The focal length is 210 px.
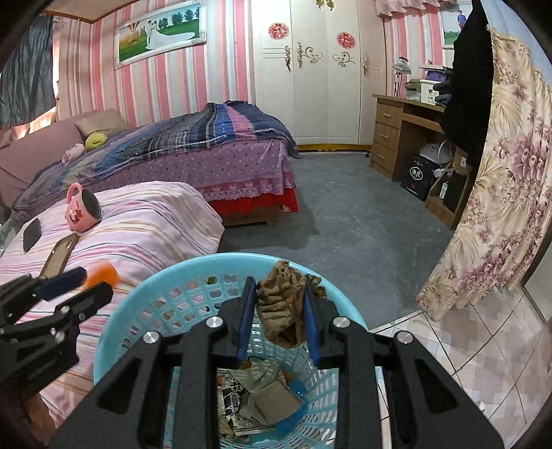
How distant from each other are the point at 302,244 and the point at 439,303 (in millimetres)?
675

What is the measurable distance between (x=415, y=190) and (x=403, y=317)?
116.5 cm

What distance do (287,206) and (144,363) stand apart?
3.128 ft

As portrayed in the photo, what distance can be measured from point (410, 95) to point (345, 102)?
769 mm

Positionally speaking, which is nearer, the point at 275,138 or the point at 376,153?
the point at 275,138

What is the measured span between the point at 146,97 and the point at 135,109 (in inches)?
9.04

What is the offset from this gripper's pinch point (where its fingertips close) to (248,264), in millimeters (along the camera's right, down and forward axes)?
(-33, 5, 105)

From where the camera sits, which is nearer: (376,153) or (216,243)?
(216,243)

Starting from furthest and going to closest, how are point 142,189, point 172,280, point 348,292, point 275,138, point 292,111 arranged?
point 292,111
point 275,138
point 348,292
point 142,189
point 172,280

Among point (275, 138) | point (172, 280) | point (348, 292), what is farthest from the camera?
point (275, 138)

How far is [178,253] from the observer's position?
35.9 cm

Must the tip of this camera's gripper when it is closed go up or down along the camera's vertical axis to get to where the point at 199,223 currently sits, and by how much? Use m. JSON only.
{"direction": "up", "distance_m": 0.043}

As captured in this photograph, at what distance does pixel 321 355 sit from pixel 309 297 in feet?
0.115

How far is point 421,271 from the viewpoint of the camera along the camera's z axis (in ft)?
2.677

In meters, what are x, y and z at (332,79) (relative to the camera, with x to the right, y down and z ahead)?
(0.606, -1.594, 1.851)

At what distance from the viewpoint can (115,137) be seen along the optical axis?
1.554 meters

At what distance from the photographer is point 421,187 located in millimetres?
1338

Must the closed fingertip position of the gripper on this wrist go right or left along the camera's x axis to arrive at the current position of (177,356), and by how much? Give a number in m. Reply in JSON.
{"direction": "left", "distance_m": 0.037}

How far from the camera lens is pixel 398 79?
1548 millimetres

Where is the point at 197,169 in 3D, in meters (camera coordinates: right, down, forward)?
(-0.337, -0.245, 0.842)

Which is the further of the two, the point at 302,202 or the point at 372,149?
the point at 372,149

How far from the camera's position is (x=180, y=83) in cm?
206.4

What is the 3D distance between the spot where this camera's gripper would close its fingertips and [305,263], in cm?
81.0

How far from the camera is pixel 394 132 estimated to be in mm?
1445

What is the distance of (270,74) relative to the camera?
174.6 centimetres

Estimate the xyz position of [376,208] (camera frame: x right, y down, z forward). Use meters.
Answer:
(0.653, -0.121, 1.281)

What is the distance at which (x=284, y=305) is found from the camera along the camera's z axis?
0.107 meters
